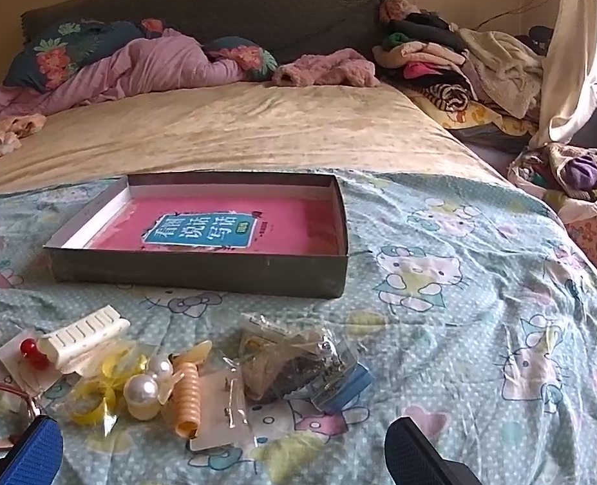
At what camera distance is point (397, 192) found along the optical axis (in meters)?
0.58

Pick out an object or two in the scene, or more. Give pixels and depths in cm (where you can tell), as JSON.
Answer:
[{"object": "flat open box", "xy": [202, 275], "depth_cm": 34.4}, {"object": "pearls", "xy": [142, 389], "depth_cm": 22.8}, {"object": "clear bag", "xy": [295, 369]}, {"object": "orange hair clip", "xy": [186, 398], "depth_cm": 23.1}, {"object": "bed", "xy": [485, 340], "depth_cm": 31.0}]

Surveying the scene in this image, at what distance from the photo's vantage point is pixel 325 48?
6.337 ft

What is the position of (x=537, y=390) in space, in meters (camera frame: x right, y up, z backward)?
(0.198, -0.105, -0.260)

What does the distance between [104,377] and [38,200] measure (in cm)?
44.6

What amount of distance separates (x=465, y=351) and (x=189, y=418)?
0.22 m

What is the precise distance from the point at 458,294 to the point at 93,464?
13.49 inches

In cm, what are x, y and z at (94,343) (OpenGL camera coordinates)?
(-14.9, -7.2, -25.7)

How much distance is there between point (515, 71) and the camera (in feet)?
4.81

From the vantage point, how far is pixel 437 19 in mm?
1769

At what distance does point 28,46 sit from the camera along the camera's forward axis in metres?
1.18

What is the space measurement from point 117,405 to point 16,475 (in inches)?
7.44

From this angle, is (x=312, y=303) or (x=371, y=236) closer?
(x=312, y=303)

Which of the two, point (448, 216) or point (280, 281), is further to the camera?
point (448, 216)

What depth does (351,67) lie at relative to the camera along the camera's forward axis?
57.70 inches

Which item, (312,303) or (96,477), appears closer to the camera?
(96,477)

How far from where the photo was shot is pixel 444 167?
2.362 ft

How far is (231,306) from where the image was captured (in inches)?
13.20
